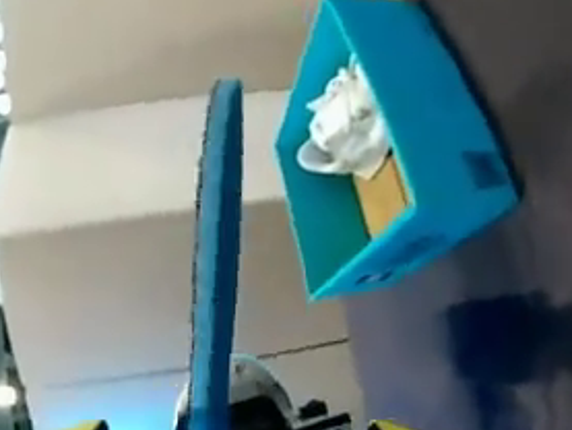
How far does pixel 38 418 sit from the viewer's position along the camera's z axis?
156.5cm

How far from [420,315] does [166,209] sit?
4.025 feet

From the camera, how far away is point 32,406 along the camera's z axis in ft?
5.143

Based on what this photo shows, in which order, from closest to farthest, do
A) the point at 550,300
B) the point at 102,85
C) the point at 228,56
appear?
the point at 550,300
the point at 102,85
the point at 228,56

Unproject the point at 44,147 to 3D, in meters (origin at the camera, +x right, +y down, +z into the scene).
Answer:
(-1.107, -0.341, 1.789)

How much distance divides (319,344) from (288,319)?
21.0cm

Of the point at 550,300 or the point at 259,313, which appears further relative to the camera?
the point at 259,313

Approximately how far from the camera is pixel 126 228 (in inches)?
63.49

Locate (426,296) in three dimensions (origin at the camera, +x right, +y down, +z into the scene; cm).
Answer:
(21.2, 11.7, 62.0)

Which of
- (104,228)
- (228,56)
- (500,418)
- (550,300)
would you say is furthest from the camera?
(228,56)

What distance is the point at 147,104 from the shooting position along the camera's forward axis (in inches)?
81.76

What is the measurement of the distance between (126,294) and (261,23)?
1523mm

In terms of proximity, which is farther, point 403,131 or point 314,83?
point 314,83

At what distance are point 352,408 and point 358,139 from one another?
164.1 cm

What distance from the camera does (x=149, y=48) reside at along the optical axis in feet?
6.568

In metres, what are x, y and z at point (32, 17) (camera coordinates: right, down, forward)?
(-1.217, -1.032, 1.745)

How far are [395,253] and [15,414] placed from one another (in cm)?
742.3

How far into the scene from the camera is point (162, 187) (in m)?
1.720

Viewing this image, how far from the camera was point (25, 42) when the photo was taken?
5.797ft

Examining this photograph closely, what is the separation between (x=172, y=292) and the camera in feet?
5.654

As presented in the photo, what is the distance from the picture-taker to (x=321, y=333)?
6.395 feet

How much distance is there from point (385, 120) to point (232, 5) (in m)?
1.977

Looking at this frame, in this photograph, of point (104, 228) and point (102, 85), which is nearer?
point (104, 228)
